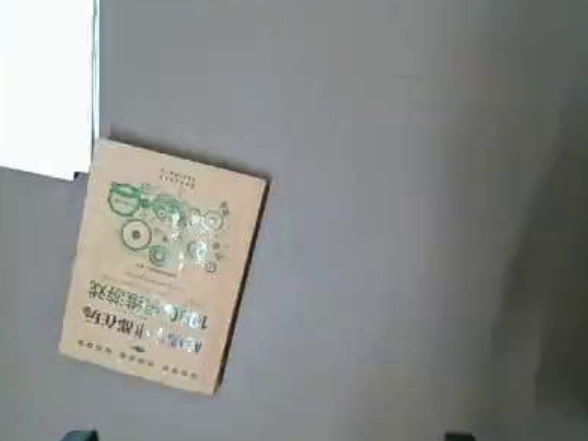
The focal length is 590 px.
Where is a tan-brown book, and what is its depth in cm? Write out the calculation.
Pixel: (169, 229)
Edges: (133, 376), (183, 159)
Size in pixels = √((183 − 133)² + (376 − 159)²) = 223 px
True size ≈ 23.2 cm
Distance from the camera = focal length × true size ÷ size in pixels = 590 × 23.2 ÷ 223 = 61.4 cm
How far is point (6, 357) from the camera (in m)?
0.63
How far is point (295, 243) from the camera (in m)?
0.58
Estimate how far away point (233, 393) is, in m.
0.62
